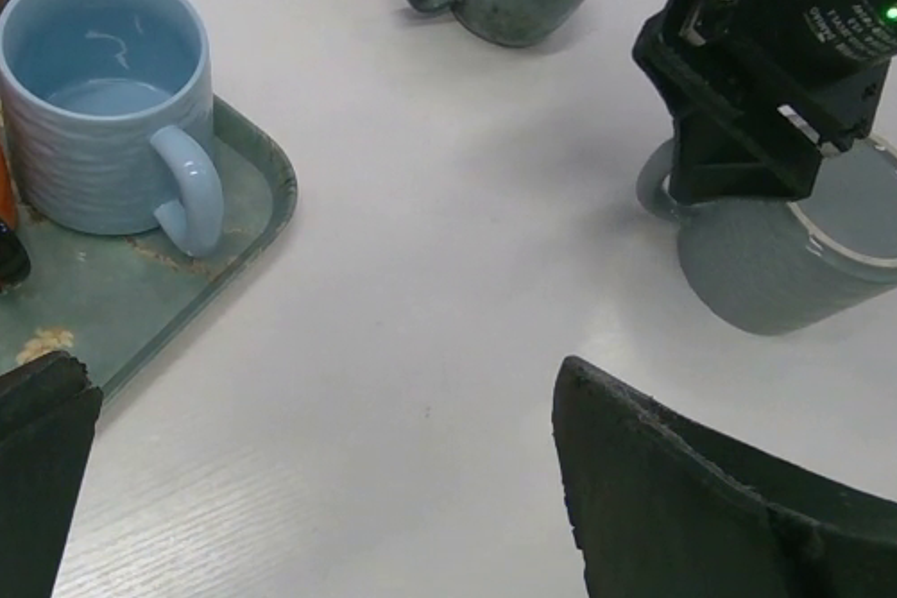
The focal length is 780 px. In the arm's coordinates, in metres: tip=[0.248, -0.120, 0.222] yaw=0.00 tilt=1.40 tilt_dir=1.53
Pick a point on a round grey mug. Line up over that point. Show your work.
Round grey mug: at (783, 262)
Going straight down, the gripper lands at: (249, 555)
Offset right in the picture ~ 0.250 m
Offset up in the picture ~ 0.136 m
Picture right, in the arm's axes = (cos(yaw), sin(yaw)) = (cos(0.00), sin(0.00)) = (1.000, 0.000)
Picture up, in the arm's axes = (-sin(yaw), cos(yaw)) = (0.000, 1.000)
Move = offset right * picture right + offset up * picture up = 0.250 * (1.000, 0.000) + 0.136 * (0.000, 1.000) = (0.250, 0.136) m
New position = tip + move = (0.248, -0.120) + (0.250, 0.136) = (0.498, 0.016) m
Distance to move = sqrt(0.250**2 + 0.136**2) = 0.285 m
Lined up already (within 0.02 m)? 0.285 >= 0.02, so no
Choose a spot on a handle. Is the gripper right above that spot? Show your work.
Handle: at (188, 217)
Going straight down, the gripper lands at: (249, 555)
Offset right in the picture ~ -0.038 m
Offset up in the picture ~ 0.130 m
Picture right, in the arm's axes = (cos(yaw), sin(yaw)) = (cos(0.00), sin(0.00)) = (1.000, 0.000)
Picture up, in the arm's axes = (-sin(yaw), cos(yaw)) = (0.000, 1.000)
Move = offset right * picture right + offset up * picture up = -0.038 * (1.000, 0.000) + 0.130 * (0.000, 1.000) = (-0.038, 0.130) m
New position = tip + move = (0.248, -0.120) + (-0.038, 0.130) = (0.210, 0.010) m
Distance to move = sqrt((-0.038)**2 + 0.130**2) = 0.135 m
Lined up (within 0.02 m)? 0.135 >= 0.02, so no
